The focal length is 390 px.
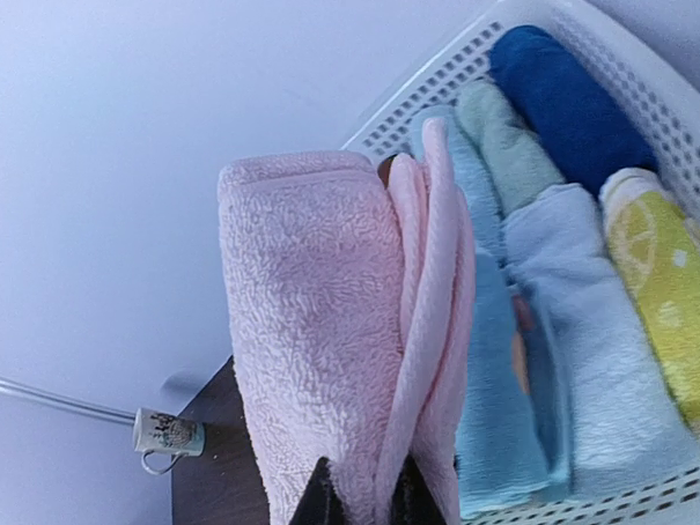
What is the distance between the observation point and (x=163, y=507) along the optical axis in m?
0.827

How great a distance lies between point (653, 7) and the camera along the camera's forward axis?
0.582ft

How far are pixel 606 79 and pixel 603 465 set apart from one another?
218 mm

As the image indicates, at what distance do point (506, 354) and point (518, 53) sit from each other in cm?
20.5

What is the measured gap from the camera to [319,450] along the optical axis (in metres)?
0.078

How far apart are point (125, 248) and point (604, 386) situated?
52.7cm

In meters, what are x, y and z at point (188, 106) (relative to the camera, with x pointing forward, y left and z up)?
(0.336, 0.157, 0.149)

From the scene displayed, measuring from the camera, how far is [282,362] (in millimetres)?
92

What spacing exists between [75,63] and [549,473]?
464mm

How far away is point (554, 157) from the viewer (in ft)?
0.720

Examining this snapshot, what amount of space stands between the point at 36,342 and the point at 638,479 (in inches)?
35.85

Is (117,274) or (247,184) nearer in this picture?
(247,184)

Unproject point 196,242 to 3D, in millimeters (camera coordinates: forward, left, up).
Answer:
(474, 196, 26)

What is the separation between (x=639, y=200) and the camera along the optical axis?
0.157 metres

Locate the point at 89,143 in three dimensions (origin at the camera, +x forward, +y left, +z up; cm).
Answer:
(34.1, 27.7, 12.5)

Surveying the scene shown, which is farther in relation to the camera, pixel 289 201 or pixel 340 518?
pixel 289 201

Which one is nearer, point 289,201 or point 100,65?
point 289,201

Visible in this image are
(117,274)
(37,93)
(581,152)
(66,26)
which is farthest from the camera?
(117,274)

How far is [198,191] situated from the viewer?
0.415 m

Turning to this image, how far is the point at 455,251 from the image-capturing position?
3.59 inches

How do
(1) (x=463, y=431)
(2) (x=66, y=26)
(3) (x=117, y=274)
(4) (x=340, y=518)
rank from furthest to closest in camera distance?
(3) (x=117, y=274) > (2) (x=66, y=26) > (1) (x=463, y=431) > (4) (x=340, y=518)

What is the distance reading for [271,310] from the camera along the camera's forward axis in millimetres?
97

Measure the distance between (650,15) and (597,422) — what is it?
0.275 metres
